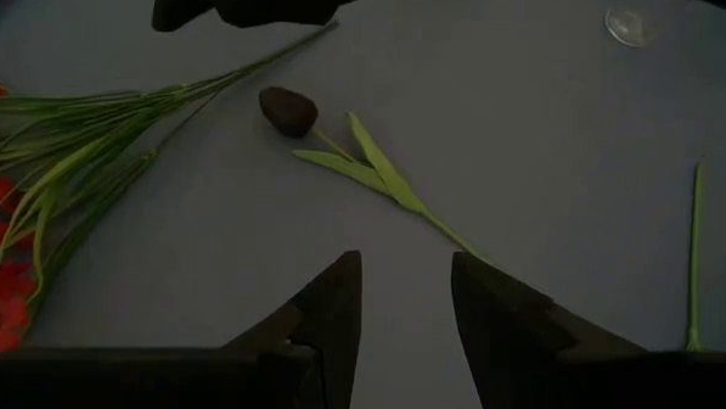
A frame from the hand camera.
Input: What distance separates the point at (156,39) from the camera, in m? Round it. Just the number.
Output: 0.34
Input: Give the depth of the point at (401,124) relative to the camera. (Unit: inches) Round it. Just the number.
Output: 14
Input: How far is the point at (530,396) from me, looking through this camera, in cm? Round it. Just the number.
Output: 6
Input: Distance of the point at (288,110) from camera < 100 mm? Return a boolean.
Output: false
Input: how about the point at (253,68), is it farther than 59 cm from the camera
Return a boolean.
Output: false
